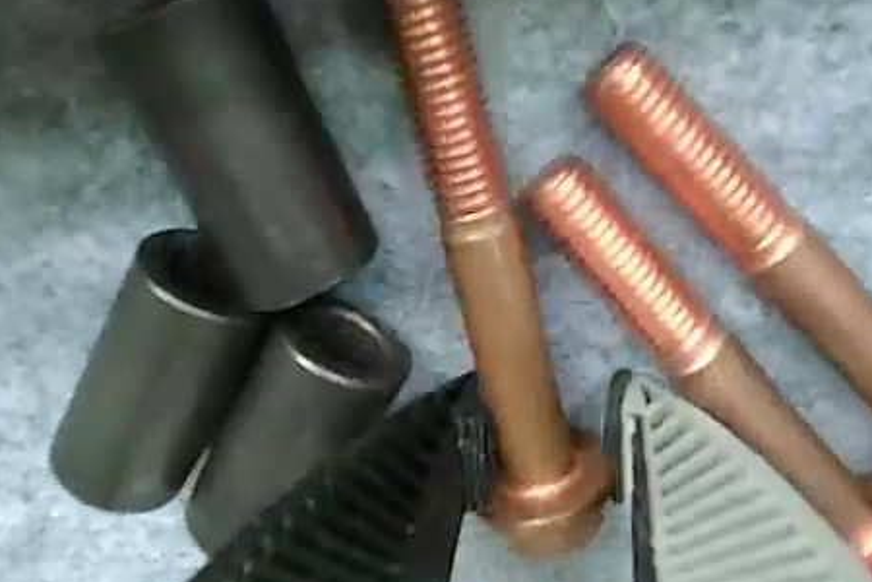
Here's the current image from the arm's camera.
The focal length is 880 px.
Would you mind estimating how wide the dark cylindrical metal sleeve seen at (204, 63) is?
0.015 meters

